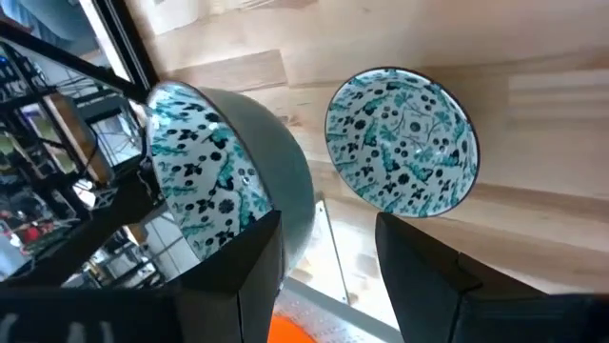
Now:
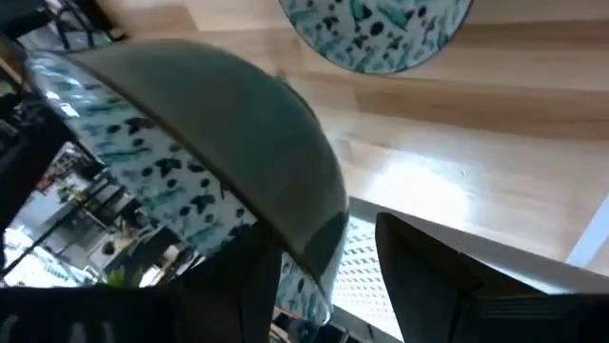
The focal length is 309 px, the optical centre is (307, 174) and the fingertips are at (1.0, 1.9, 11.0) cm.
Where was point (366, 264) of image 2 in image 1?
out of view
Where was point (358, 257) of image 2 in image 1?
out of view
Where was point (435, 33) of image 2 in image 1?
[449, 194]
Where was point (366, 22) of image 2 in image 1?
[395, 173]
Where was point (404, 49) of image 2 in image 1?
[425, 200]
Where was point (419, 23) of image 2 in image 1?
[437, 181]
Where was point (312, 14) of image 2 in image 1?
[353, 165]
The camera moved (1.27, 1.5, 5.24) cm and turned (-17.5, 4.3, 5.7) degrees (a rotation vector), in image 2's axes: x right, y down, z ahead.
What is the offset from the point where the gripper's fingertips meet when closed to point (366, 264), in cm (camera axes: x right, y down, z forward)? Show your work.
Match in image 1: out of view, so can't triangulate
Depth by eye ≈ 22.6 cm
Right of the camera = (x − centre x) × depth / focal length = (366 − 307) × 22.6 / 309 = 4.3 cm
Down from the camera = (y − centre y) × depth / focal length = (264 − 174) × 22.6 / 309 = 6.6 cm
Offset = (right, down, depth) − fingertips = (4.3, 6.6, 22.6) − (1.0, 1.9, 11.0) = (3.3, 4.7, 11.6) cm
Between the fingers? no
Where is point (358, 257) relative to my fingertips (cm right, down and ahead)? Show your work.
Match in image 1: out of view, so can't triangulate
Depth by eye ≈ 22.4 cm
Right of the camera = (x − centre x) × depth / focal length = (358 − 307) × 22.4 / 309 = 3.7 cm
Down from the camera = (y − centre y) × depth / focal length = (257 − 174) × 22.4 / 309 = 6.0 cm
Offset = (right, down, depth) − fingertips = (3.7, 6.0, 22.4) − (1.0, 1.9, 11.0) = (2.7, 4.1, 11.4) cm
Between the fingers? no
